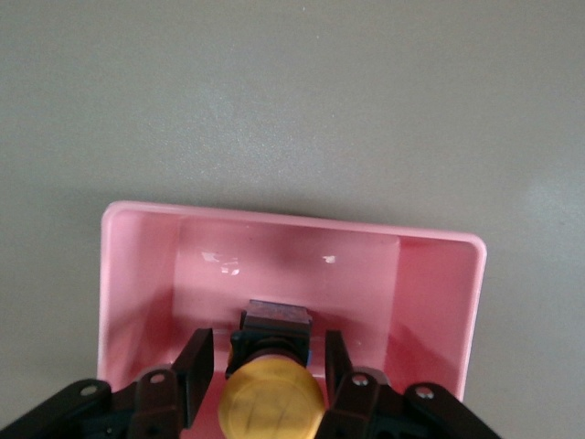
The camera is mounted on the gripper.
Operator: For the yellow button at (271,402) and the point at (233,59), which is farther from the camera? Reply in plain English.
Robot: That's the point at (233,59).
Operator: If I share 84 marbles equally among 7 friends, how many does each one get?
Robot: Each friend gets 12 marbles.
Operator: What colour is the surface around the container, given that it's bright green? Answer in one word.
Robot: Grey
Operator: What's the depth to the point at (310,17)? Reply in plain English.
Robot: About 0.190 m from the camera.
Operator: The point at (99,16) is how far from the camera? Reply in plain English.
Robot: Maybe 0.184 m.
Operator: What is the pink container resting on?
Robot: The pink container is on a smooth, plain grey surface.
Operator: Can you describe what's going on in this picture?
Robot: A pink rectangular bin with rounded corners sits on a plain grey surface. Black gripper fingers reach in from the bottom edge, on either side of a rounded yellow part with a dark, blocky piece just above it.
